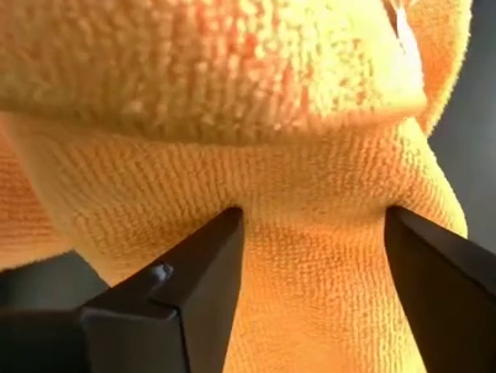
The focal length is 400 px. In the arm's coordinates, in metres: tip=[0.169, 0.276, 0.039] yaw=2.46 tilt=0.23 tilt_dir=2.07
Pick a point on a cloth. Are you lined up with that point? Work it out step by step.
Cloth: at (320, 251)
Spot straight below the gripper: (325, 229)
Gap right in the picture ≈ -0.002 m
Gap up in the picture ≈ -0.008 m
Picture right, in the arm's axes = (cos(yaw), sin(yaw)) = (cos(2.46), sin(2.46)) = (-0.777, 0.630)
Picture up, in the arm's axes = (-sin(yaw), cos(yaw)) = (-0.630, -0.777)
Move = gap right × picture right + gap up × picture up = -0.002 × (-0.777, 0.630) + (-0.008) × (-0.630, -0.777) = (0.007, 0.005) m
New position = tip + move = (0.169, 0.276) + (0.007, 0.005) = (0.176, 0.281) m
Length of the move = √(0.007² + 0.005²) = 0.009 m
Lined up (within 0.02 m)? 0.009 < 0.02, so yes
